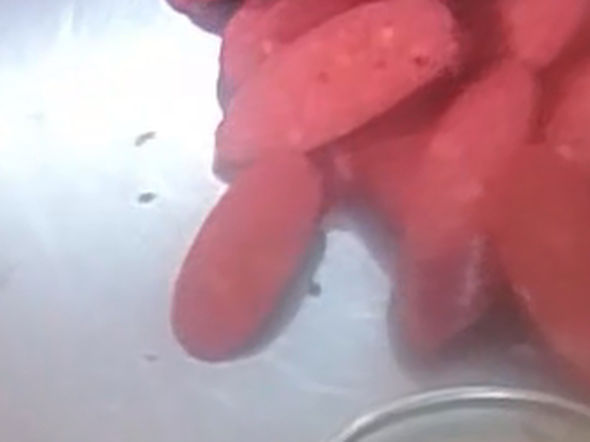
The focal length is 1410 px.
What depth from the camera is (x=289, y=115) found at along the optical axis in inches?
17.66

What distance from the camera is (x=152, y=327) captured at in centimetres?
43.0

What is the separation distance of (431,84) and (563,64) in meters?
0.04

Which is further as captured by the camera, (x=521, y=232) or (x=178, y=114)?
(x=178, y=114)

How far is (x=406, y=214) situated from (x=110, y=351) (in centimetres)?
9.9

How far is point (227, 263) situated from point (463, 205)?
0.244 feet

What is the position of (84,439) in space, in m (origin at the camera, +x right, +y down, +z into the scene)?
(-0.063, 0.066, 0.419)

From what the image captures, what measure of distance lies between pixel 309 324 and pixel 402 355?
0.099 ft

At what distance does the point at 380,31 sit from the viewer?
444 millimetres

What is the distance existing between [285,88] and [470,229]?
3.14 inches

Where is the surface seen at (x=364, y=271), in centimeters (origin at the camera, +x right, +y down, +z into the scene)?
(2.1, 1.6, 43.6)

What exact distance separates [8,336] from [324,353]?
0.10 m

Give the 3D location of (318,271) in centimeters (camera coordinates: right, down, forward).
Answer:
(0.7, 1.6, 43.7)

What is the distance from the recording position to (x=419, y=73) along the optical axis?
438 millimetres

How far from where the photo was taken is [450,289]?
1.379 ft

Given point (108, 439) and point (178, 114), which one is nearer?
point (108, 439)

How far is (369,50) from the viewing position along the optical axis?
444 millimetres

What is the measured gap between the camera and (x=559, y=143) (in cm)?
41.3

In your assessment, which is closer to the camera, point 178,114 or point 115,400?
point 115,400

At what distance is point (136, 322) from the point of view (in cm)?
43.1

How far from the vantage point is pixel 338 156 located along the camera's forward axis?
0.44m
